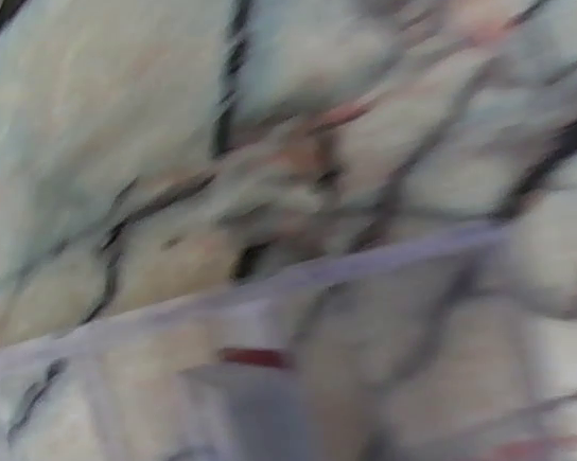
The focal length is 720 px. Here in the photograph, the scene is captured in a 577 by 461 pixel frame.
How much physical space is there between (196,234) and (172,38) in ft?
0.16

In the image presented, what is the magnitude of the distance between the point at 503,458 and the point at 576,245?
0.176ft

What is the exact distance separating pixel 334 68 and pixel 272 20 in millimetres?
20

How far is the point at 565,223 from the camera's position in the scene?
15.9 cm

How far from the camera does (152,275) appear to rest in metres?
0.17

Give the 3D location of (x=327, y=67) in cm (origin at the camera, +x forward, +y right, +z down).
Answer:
(16.7, 0.9, -3.9)

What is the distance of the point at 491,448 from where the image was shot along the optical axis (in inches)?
6.20

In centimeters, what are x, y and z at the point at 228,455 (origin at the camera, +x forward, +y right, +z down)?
(16.3, -1.5, 5.3)

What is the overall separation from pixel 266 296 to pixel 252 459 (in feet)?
0.13

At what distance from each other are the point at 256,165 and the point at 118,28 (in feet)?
0.17

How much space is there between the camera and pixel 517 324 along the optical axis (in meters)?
0.16

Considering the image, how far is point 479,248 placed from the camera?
16.1cm

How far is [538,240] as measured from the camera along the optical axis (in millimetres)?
160

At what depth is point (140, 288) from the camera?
0.550 feet

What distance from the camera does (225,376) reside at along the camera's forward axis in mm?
164

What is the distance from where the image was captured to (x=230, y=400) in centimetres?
16.4

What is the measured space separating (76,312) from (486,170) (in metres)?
0.10

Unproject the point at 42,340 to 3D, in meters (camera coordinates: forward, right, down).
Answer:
(0.169, -0.062, 0.026)
